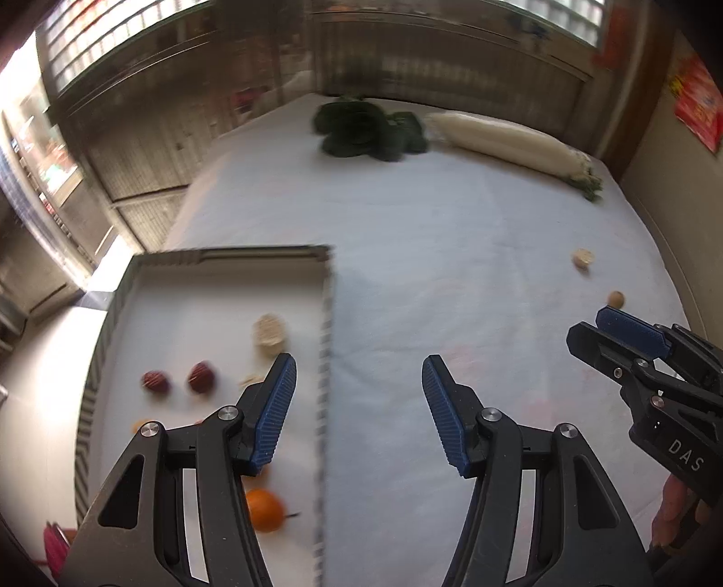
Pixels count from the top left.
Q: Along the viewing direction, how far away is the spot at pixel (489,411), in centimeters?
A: around 7.7 centimeters
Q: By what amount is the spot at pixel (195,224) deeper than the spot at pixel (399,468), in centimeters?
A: around 12.7 centimeters
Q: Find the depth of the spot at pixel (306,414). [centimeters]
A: around 18.9 centimeters
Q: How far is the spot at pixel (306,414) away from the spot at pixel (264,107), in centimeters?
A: around 62.3 centimeters
